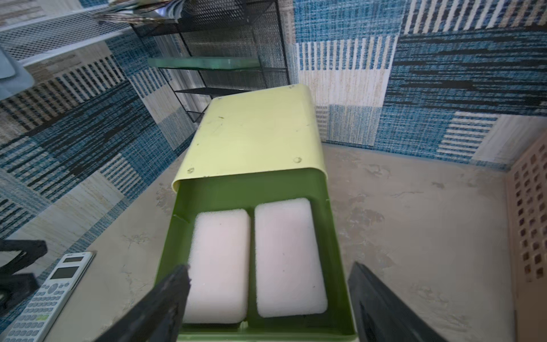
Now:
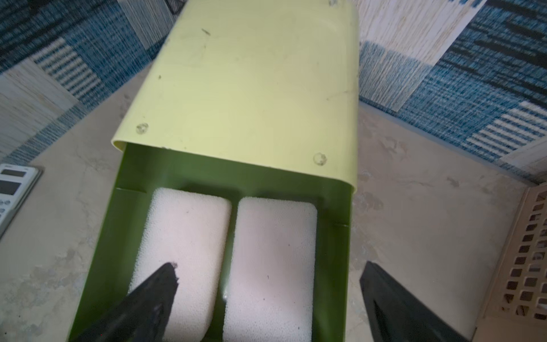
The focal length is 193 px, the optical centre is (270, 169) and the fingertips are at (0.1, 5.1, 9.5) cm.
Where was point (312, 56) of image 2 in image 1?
[284, 113]
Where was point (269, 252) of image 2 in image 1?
[281, 236]
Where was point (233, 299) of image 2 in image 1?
[260, 277]
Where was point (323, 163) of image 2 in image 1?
[299, 161]
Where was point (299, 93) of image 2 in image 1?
[279, 132]
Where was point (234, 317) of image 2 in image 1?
[263, 291]
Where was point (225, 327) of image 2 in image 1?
[258, 299]
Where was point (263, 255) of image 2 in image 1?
[277, 239]
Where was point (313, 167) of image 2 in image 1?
[294, 164]
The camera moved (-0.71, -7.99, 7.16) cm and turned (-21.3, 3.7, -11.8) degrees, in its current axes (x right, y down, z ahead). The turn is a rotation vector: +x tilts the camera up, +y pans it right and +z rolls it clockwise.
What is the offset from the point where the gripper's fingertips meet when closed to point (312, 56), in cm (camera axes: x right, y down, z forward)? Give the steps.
In image 1: (284, 113)
Lens distortion: small
Without the rotation = (284, 113) rotated by (21.3, -3.7, 11.8) degrees = (295, 26)
Disparity in y = 26 − 56 = -30 px
Pixels from centre = 26 − 169 = -143 px
Depth = (focal length × move down − pixels from centre × move ahead) ÷ disparity = (193 × (-7.99) − (-143) × 7.16) ÷ (-30) = (-1542.07 − (-1023.88)) ÷ (-30) = -518.19 ÷ (-30) = 17.3 cm
Right of the camera ≈ 3.8 cm
Down from the camera ≈ -9.5 cm
From the fingertips = (right, down, depth) − fingertips = (3.8, -9.5, 17.3) − (0.1, 5.1, 9.5) = (3.7, -14.6, 7.8) cm
Between the fingers? no
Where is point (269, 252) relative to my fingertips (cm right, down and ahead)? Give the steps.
In image 1: (281, 236)
Lens distortion: small
Without the rotation = (281, 236) rotated by (21.3, -3.7, 11.8) degrees = (262, 162)
Disparity in y = 162 − 252 = -90 px
Pixels from centre = 162 − 169 = -7 px
Depth = (focal length × move down − pixels from centre × move ahead) ÷ disparity = (193 × (-7.99) − (-7) × 7.16) ÷ (-90) = (-1542.07 − (-50.12)) ÷ (-90) = -1491.95 ÷ (-90) = 16.6 cm
Right of the camera ≈ 0.0 cm
Down from the camera ≈ 6.7 cm
From the fingertips = (right, down, depth) − fingertips = (0.0, 6.7, 16.6) − (0.1, 5.1, 9.5) = (-0.1, 1.6, 7.1) cm
Between the fingers? no
